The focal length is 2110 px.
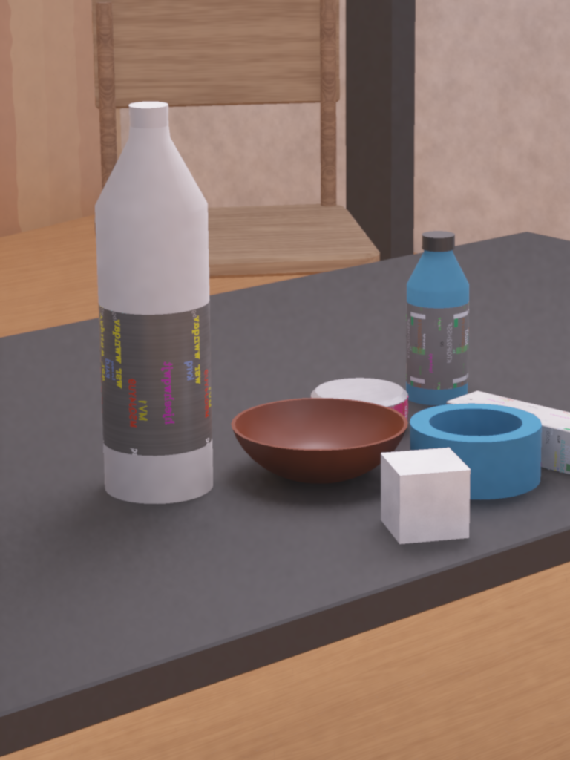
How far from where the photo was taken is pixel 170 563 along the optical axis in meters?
1.551

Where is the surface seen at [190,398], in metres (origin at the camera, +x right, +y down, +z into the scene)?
(-0.075, 0.014, 1.665)

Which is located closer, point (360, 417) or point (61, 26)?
point (360, 417)

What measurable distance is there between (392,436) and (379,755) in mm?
1046

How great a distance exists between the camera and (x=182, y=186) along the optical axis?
1630 millimetres

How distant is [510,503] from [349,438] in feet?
0.590

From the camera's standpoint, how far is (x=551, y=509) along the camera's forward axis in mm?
1656

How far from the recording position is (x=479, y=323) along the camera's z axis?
2213 millimetres

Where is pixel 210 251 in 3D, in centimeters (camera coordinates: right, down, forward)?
(-11.8, -20.4, 335.0)

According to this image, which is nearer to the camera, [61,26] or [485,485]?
[485,485]

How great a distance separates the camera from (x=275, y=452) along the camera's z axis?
66.28 inches

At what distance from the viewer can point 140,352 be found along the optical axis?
5.395ft

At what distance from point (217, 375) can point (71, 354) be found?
0.170m

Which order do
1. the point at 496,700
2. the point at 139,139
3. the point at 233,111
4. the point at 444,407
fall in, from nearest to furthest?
the point at 139,139, the point at 444,407, the point at 496,700, the point at 233,111

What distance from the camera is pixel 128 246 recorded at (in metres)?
1.623

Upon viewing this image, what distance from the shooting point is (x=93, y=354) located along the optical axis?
211.0 cm

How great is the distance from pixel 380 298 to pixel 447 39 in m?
2.994
